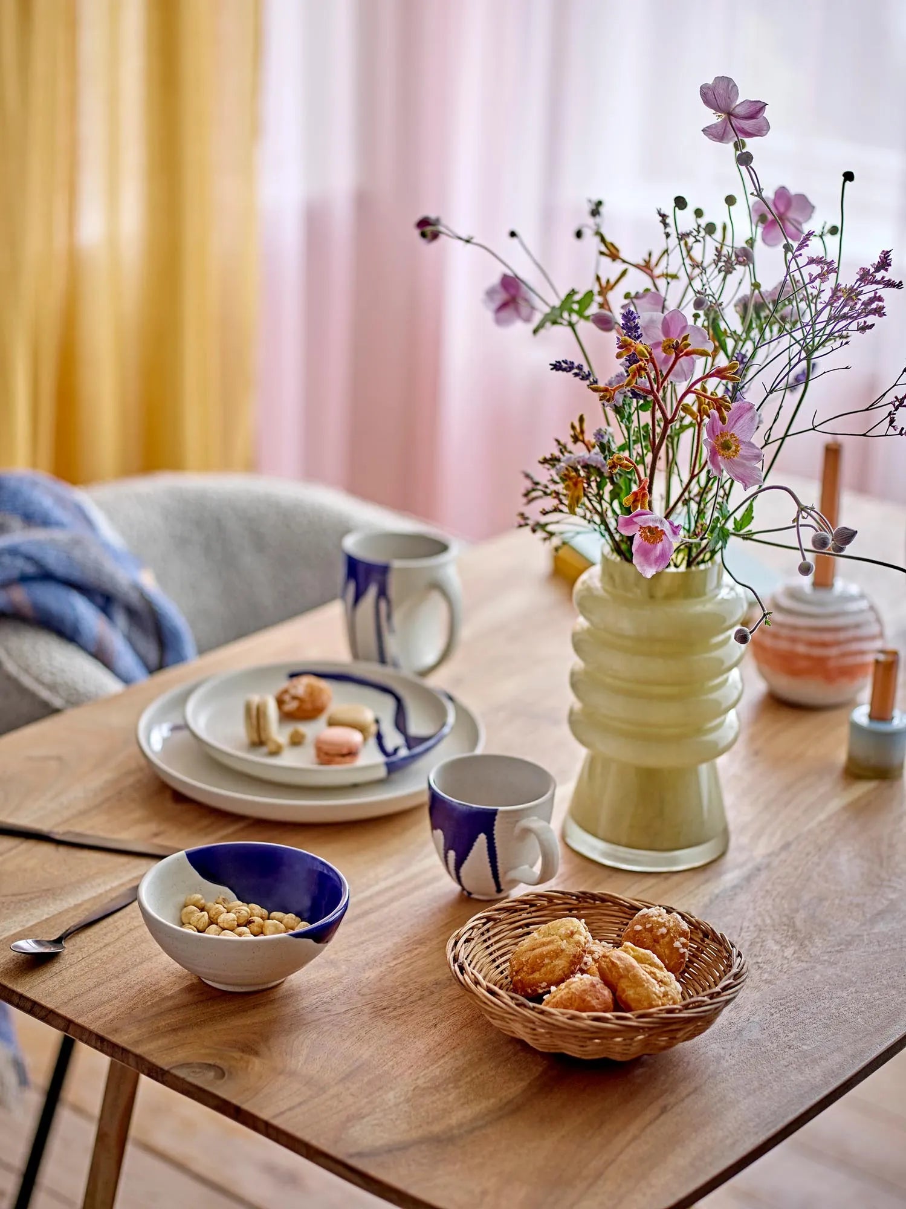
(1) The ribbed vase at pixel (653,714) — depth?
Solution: Approx. 60.7 in
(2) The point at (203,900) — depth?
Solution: Approx. 56.1 in
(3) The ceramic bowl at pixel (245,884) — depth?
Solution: Approx. 56.8 in
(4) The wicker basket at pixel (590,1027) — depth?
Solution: Approx. 51.0 in
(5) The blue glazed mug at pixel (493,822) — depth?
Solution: Approx. 57.7 in
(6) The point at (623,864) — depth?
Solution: Approx. 61.7 in
